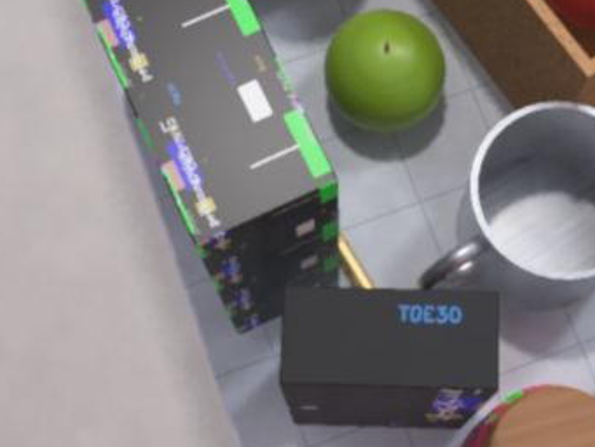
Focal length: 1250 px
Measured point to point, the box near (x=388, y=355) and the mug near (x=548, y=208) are 222 millimeters apart.
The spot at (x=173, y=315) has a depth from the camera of 1508 millimeters.
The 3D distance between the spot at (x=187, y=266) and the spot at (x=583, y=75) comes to 242 millimeters.
